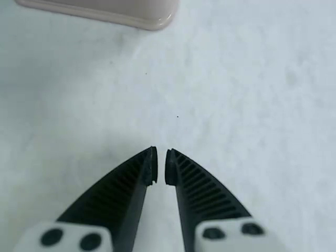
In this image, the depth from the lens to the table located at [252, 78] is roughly 0.18 meters.
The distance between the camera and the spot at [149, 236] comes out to 0.14 meters.
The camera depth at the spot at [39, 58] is 0.18 meters.
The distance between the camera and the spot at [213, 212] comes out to 0.09 meters.
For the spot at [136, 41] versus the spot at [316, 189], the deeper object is the spot at [136, 41].
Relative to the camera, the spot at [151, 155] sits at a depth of 0.13 meters.
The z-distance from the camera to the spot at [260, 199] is 0.15 meters.
